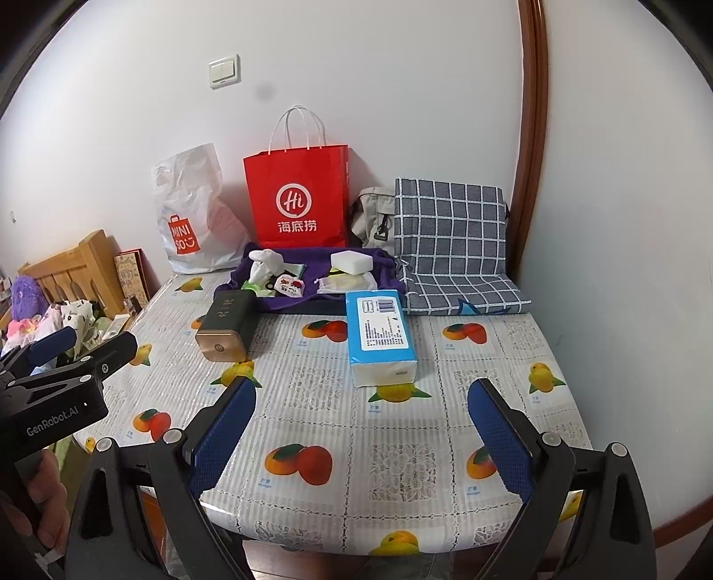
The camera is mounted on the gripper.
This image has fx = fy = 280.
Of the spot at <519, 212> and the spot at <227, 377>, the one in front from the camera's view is the spot at <227, 377>.
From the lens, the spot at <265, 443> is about 305 mm away.
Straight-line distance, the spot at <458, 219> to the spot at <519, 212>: 265 mm.
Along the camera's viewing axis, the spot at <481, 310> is 492 mm out.
